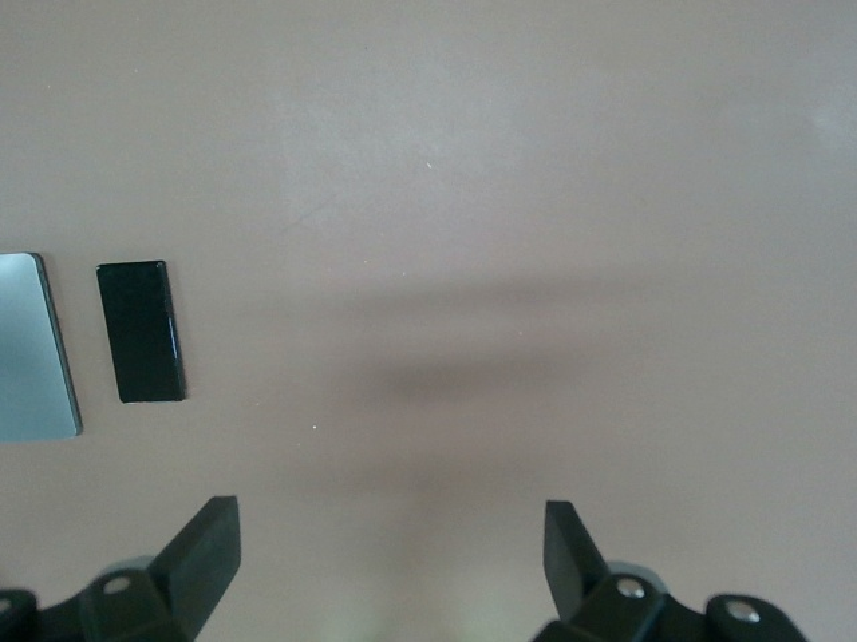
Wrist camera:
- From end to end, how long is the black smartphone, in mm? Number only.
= 155
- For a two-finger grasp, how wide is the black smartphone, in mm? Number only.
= 73
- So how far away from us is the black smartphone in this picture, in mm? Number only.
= 554
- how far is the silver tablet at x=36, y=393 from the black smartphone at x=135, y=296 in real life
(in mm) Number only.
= 167
